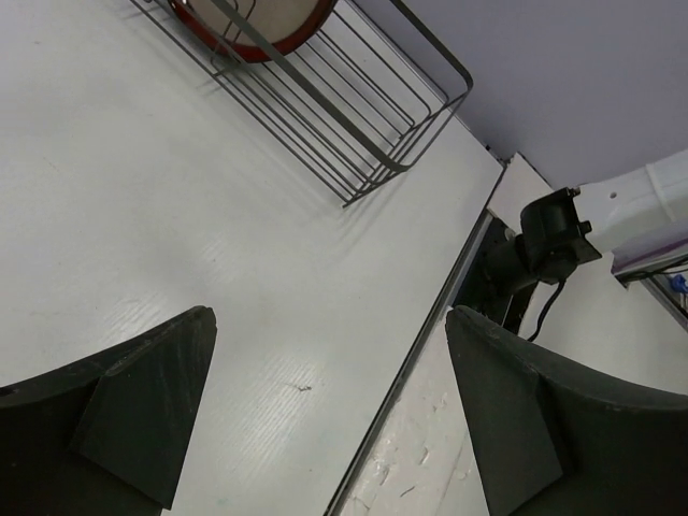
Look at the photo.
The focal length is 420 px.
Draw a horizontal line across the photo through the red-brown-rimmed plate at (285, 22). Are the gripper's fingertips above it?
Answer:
No
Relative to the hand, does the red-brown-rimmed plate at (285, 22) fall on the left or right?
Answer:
Left
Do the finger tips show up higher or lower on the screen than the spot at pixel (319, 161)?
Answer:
Lower
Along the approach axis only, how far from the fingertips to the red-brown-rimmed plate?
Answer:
41.3 cm
